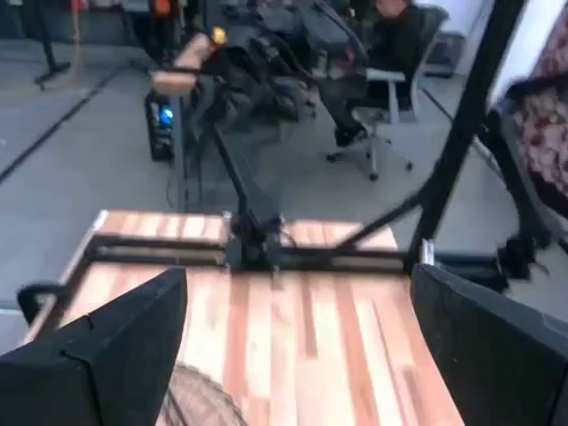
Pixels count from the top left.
the spot at 501,258 depth (from camera) (m): 0.92
measured depth of the spot at 38,59 (m): 4.53
depth of the spot at 109,64 (m): 4.60
camera-nearest of the spot at 2,147 and the spot at 272,382: spot at 272,382
